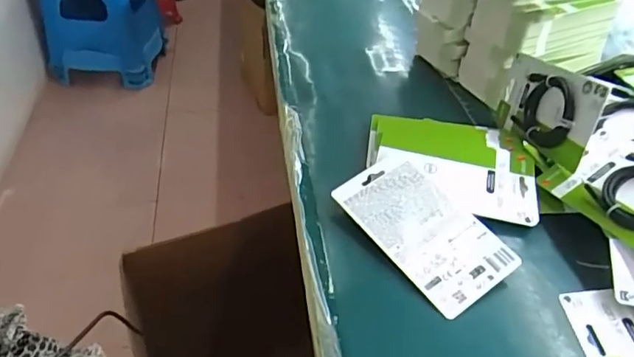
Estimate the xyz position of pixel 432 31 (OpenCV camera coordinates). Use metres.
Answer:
(0.181, -0.231, 0.785)

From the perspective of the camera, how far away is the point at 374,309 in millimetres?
464

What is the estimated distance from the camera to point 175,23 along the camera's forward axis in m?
2.45

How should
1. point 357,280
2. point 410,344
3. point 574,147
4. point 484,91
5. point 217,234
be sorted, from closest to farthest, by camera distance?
point 410,344 → point 357,280 → point 574,147 → point 484,91 → point 217,234

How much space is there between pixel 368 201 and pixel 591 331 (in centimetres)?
23.9

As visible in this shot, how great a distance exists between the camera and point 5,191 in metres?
2.05

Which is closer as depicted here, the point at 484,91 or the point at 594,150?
the point at 594,150

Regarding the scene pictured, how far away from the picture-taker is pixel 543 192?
57.5 centimetres

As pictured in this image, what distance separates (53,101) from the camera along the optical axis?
2.00 meters

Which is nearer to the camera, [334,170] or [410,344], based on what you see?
[410,344]

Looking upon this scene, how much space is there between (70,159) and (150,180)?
1.106 ft

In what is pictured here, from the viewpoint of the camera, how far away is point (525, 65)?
0.65 meters

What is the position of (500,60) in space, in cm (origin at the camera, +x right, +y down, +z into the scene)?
(26.3, -16.8, 71.4)

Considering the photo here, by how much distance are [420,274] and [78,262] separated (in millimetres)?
2028

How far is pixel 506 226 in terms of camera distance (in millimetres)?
542

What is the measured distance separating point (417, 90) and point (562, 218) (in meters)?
0.34

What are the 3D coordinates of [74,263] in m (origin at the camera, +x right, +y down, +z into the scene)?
(-1.044, 0.366, 2.148)

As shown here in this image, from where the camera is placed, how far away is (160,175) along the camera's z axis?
210.1 centimetres

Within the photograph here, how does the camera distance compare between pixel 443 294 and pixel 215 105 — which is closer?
pixel 443 294

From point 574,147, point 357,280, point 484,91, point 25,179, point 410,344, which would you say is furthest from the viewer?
point 25,179

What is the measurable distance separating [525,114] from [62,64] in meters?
1.82

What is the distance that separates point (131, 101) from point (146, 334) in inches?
48.77

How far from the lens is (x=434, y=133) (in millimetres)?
656
